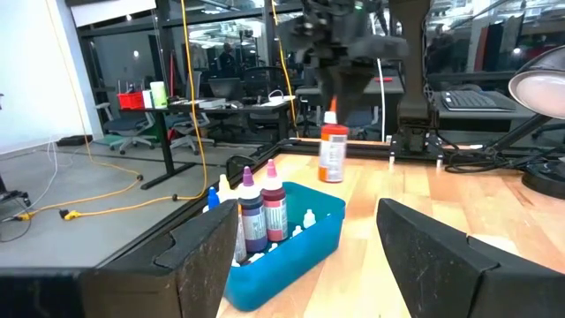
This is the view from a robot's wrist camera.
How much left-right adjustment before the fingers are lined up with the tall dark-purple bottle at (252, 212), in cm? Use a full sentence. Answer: The left/right gap between the gripper fingers and the tall dark-purple bottle at (252, 212) measures 4.9 centimeters left.
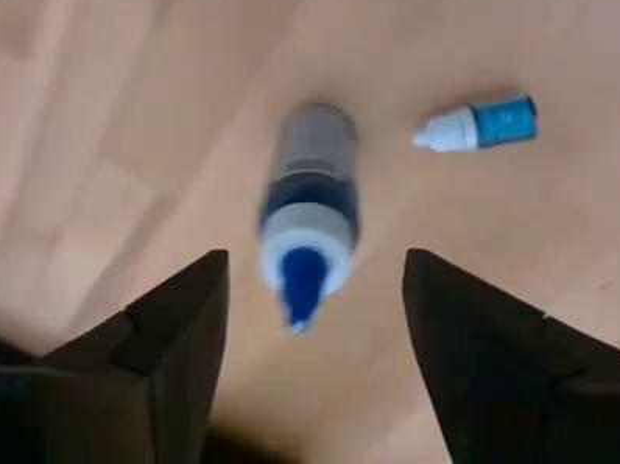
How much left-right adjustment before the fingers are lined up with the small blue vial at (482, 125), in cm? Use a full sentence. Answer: The left/right gap between the gripper fingers and the small blue vial at (482, 125) measures 7.5 centimeters right.
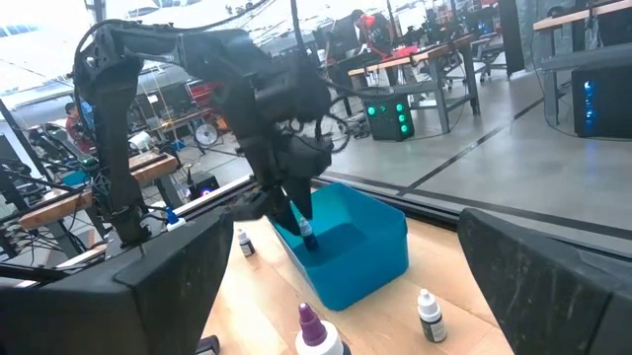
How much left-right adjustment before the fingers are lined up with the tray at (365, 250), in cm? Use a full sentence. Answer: The left/right gap between the gripper fingers and the tray at (365, 250) measures 4.4 centimeters right.
